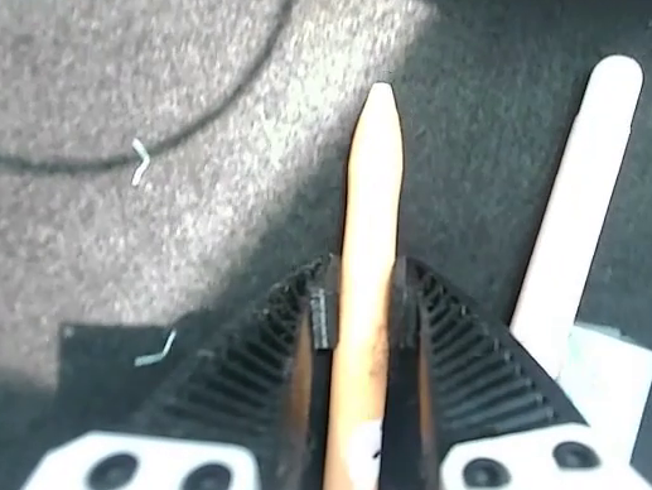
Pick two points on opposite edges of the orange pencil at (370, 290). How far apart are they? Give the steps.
Real size ≈ 1.1 cm
Edges: (340, 288), (390, 292)
Apparent size = √((390 − 340)² + (292 − 288)²) = 50 px
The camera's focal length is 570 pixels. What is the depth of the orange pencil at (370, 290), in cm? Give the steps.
Depth = focal length × real size / apparent size = 570 × 1.1 / 50 = 12.5 cm
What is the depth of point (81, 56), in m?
0.130
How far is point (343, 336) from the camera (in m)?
0.123
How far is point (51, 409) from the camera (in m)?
0.123
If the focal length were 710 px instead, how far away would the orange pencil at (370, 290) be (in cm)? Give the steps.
Depth = focal length × real size / apparent size = 710 × 1.1 / 50 = 15.6 cm
